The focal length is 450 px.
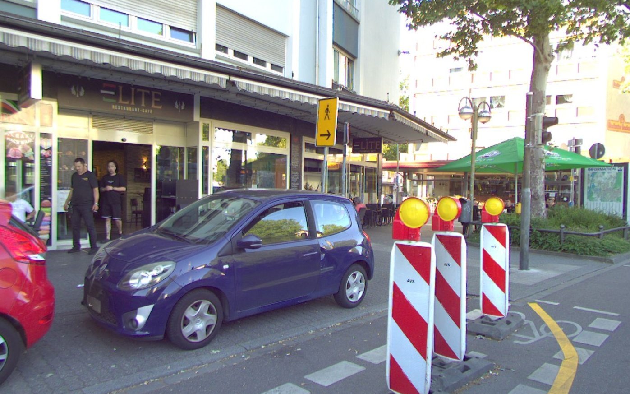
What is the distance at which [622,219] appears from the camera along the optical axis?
14034mm

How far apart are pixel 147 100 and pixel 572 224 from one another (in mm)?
10780

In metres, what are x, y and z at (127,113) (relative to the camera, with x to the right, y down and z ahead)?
(-4.33, -1.86, 10.08)

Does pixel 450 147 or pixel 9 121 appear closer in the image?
pixel 9 121

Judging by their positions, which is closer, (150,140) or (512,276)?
(512,276)

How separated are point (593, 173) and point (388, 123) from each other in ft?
24.0

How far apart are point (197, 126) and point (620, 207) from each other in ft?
46.3

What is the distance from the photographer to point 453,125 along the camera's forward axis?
3402cm

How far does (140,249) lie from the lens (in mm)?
4305

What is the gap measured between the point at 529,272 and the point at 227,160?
1294cm

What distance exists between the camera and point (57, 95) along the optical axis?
8439 millimetres

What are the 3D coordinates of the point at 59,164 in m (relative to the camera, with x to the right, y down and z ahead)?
(-5.41, -0.67, 9.16)

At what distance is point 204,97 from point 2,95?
420cm

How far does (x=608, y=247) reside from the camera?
10766 mm

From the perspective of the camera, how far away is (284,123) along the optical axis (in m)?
13.3

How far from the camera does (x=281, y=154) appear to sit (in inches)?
540

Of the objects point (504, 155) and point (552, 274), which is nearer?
point (552, 274)

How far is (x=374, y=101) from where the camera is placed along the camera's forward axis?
11.8 metres

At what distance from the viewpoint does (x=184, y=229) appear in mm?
4779

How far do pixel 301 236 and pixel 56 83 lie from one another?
635 cm

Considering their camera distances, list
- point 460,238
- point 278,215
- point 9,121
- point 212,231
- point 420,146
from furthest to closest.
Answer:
1. point 420,146
2. point 9,121
3. point 278,215
4. point 212,231
5. point 460,238

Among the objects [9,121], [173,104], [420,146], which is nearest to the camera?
[9,121]

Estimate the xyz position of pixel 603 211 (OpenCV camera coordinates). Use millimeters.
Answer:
(8499, 428, 13770)
